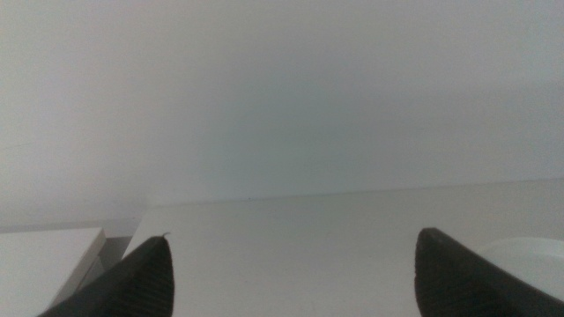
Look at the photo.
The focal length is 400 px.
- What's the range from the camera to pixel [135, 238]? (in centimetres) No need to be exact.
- About 60 cm
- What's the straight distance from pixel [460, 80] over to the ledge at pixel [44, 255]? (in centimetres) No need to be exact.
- About 67 cm
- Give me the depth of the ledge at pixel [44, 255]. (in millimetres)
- About 568 mm
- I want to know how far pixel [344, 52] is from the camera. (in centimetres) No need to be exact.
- About 60 cm
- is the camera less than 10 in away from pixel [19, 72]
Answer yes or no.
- No
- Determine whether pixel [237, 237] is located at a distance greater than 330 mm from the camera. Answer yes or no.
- Yes
